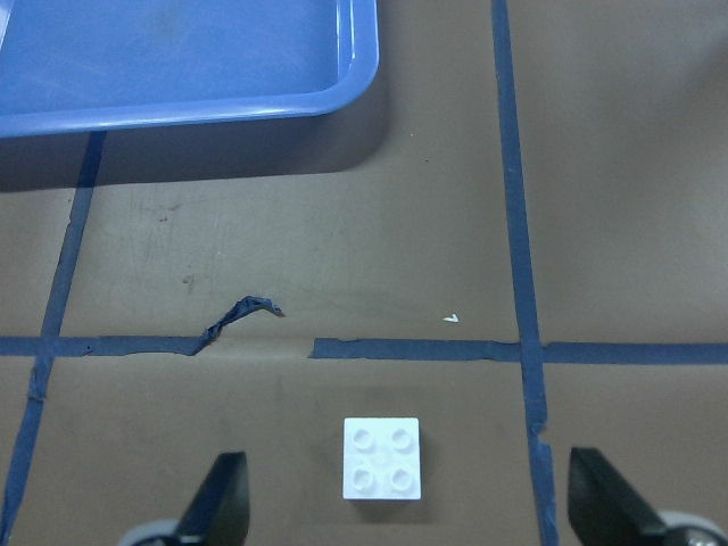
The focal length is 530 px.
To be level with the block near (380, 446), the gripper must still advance 5.7 centimetres.
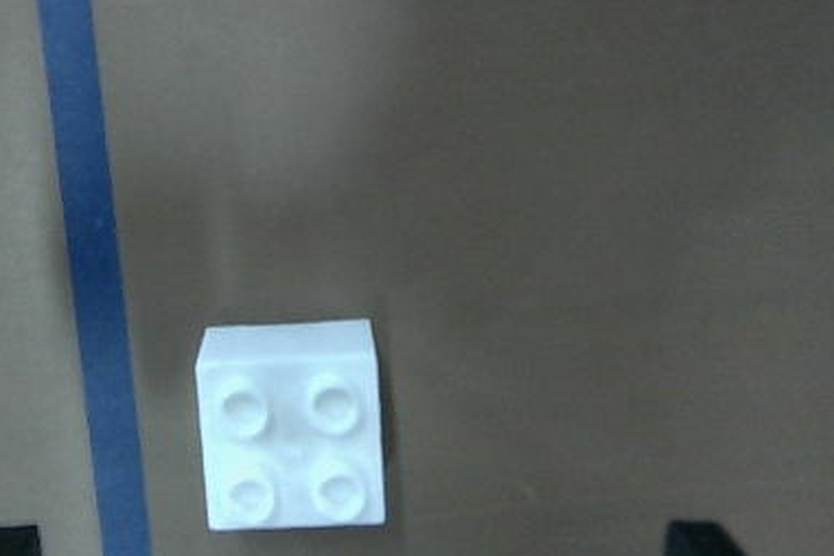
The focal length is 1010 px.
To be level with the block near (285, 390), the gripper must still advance 2.2 centimetres.
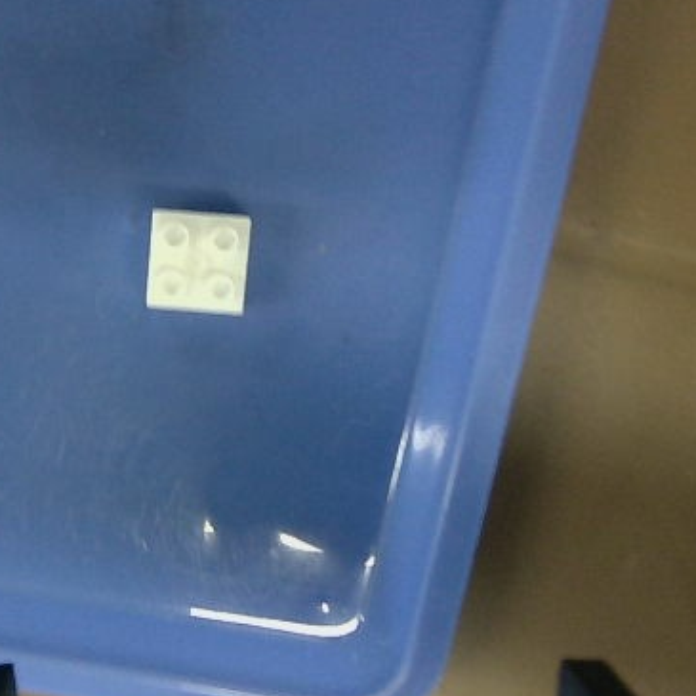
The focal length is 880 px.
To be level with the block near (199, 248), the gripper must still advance 13.6 centimetres.
